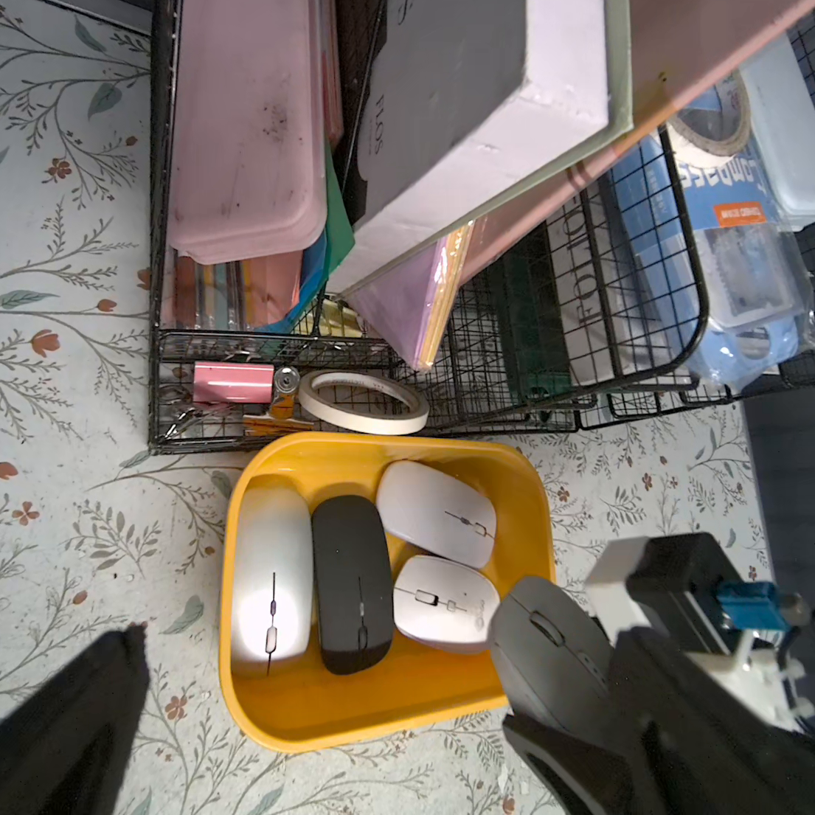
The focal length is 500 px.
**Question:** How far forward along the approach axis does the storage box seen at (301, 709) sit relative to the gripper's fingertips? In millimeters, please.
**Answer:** About 119 millimeters.

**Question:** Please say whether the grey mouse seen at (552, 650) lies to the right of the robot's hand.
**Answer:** Yes.

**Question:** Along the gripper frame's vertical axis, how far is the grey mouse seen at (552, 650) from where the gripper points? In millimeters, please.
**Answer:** The gripper's vertical error to the grey mouse seen at (552, 650), expressed in its own frame, is 144 millimeters down.

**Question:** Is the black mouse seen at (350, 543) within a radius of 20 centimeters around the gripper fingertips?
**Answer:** No.

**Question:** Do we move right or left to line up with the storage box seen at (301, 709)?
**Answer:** Left, judging by the image.

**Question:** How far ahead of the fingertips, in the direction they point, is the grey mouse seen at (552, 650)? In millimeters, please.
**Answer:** Approx. 102 millimeters.

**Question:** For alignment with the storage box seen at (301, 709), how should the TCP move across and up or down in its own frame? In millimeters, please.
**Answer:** To center the storage box seen at (301, 709) on the tool axis, the gripper moves 42 millimeters to the left and 218 millimeters down.

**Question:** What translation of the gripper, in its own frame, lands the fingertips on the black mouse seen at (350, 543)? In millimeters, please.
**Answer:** Go 13 millimeters to the left, 168 millimeters down and 196 millimeters forward.

